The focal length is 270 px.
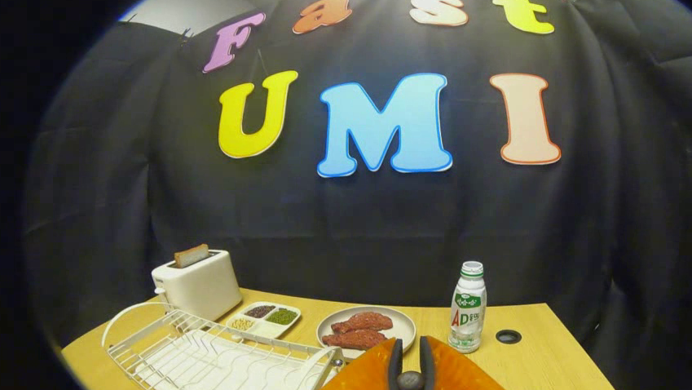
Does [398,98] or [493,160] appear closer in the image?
[493,160]

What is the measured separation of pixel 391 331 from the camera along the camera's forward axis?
17.81 inches

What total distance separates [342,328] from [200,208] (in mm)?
650

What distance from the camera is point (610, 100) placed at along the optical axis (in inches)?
16.69

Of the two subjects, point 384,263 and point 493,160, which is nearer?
point 493,160

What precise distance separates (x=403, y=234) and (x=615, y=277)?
63.6 cm

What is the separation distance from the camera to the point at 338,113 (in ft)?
2.20

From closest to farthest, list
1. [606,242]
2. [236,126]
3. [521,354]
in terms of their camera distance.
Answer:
[521,354]
[606,242]
[236,126]

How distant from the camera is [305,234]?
693 mm

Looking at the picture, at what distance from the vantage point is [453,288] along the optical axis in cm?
55.8

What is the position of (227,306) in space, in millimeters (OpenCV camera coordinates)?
(-319, 298, 577)

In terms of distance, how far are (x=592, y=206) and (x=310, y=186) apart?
0.74 metres

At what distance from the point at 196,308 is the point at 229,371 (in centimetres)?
19.9

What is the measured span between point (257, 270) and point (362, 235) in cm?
36.0

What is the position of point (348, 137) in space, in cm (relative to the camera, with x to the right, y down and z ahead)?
(0.1, -16.5, 65.7)

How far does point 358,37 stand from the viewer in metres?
0.67

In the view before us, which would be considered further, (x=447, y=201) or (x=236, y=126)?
(x=236, y=126)

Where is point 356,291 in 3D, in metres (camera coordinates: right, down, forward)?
(0.019, 0.281, 0.644)

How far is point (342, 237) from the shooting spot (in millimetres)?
657

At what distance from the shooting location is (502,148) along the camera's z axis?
0.53 meters

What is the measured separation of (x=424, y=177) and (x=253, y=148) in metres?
0.49

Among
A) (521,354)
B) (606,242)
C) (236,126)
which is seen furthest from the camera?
(236,126)

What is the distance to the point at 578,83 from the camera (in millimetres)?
463
